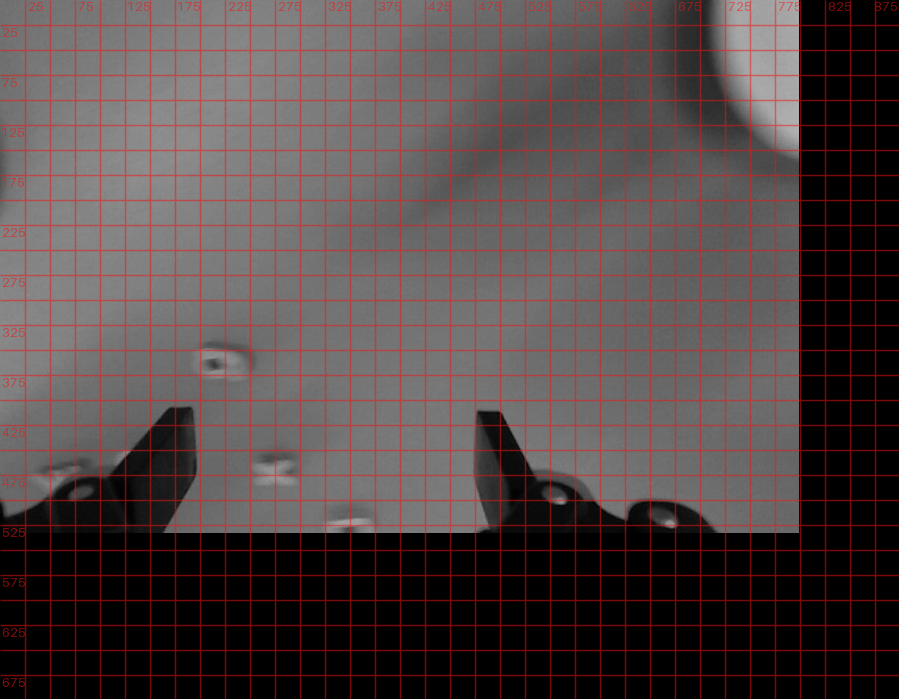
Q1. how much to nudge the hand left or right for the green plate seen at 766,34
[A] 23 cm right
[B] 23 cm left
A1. [A]

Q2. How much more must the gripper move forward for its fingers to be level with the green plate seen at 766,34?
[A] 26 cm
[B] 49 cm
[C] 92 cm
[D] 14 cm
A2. [D]

